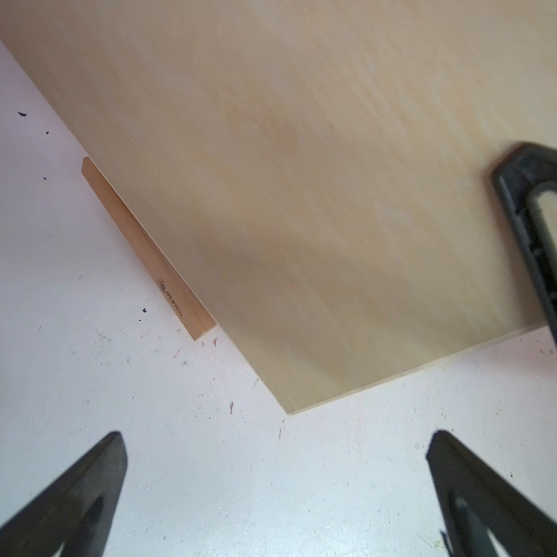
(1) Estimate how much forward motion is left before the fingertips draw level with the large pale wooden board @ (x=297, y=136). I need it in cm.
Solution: Around 8.4 cm to go.
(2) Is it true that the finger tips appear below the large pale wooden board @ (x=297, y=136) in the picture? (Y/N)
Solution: Y.
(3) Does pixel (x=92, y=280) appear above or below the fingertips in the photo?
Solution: In the photo, pixel (x=92, y=280) is above the fingertips.
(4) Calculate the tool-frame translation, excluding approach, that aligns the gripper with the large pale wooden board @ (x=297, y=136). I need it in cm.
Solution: Go 0.9 cm right and 7.7 cm up.
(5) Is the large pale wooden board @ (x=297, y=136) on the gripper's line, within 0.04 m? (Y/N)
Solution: N.
